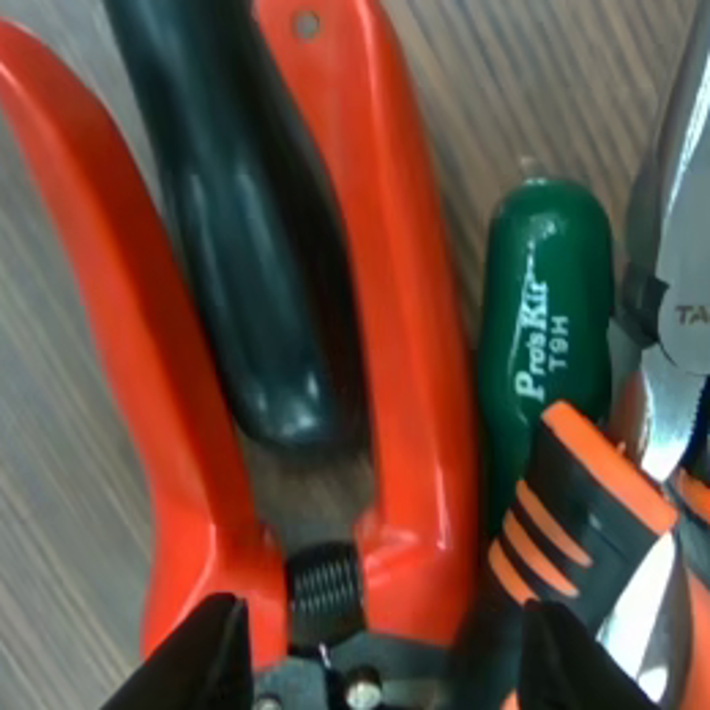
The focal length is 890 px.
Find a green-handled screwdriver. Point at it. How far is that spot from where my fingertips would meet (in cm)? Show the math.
Where the fingertips would meet: at (380, 639), depth ≈ 9.5 cm
Green-handled screwdriver: at (550, 244), depth ≈ 11.3 cm
Forward = object depth - fingertip depth = 11.3 - 9.5 = 1.8 cm
Right of the fingertips ≈ 2.2 cm
Down from the fingertips ≈ -4.4 cm
Distance = sqrt(forward^2 + right^2 + down^2) = sqrt(1.8^2 + 2.2^2 + (-4.4)^2) = 5.2 cm
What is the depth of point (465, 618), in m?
0.121
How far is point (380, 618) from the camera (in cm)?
12.3
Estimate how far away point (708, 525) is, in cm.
10.8
